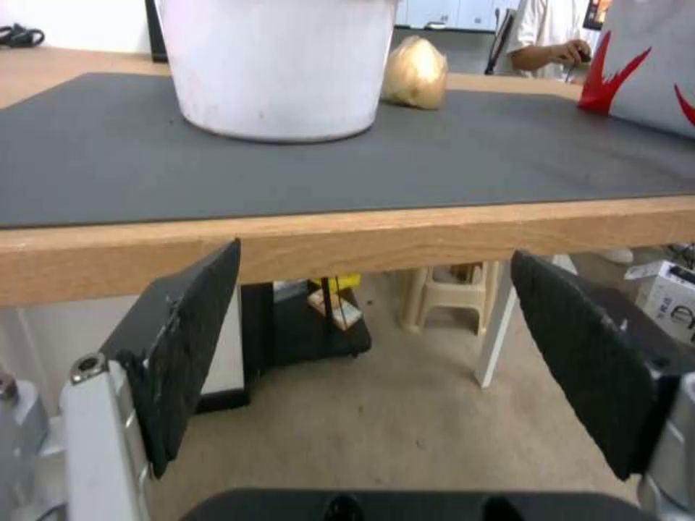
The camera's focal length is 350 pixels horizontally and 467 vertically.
* **Euclidean the point at 421,305–the small stool near 453,297 (millimetres):** 127
* **bowl visible:** Yes.
